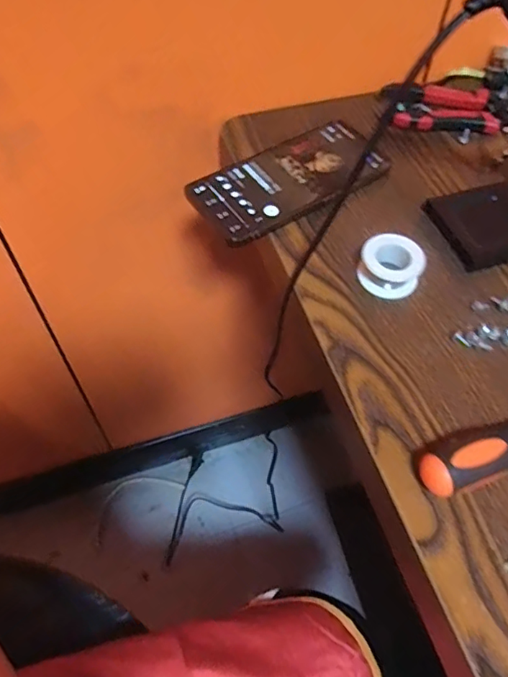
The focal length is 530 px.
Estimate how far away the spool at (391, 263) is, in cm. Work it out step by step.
Opposite edges: (357, 267), (426, 267)
True span parallel to the image plane ≈ 5.0 cm
Span in the image = 426 − 357 = 69 px
Depth = focal length × true span / span in the image = 530 × 5.0 / 69 = 38.4 cm
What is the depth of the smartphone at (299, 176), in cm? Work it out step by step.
Opposite edges: (199, 214), (366, 139)
True span parallel to the image plane ≈ 15.0 cm
Span in the image = √((366 − 199)² + (214 − 139)²) = 183 px
Depth = focal length × true span / span in the image = 530 × 15.0 / 183 = 43.4 cm
